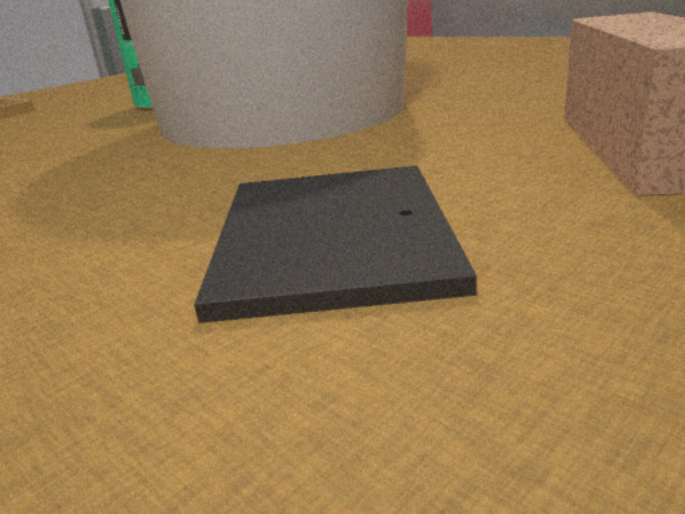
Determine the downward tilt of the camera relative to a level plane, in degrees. 26
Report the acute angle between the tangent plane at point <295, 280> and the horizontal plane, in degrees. 0
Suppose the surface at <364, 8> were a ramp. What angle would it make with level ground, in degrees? 87
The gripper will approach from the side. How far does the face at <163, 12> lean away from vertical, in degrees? 2
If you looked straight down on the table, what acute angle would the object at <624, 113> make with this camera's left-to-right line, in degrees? 83
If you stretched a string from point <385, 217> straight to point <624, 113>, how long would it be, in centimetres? 13.3
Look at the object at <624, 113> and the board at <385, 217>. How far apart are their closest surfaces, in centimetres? 9.3
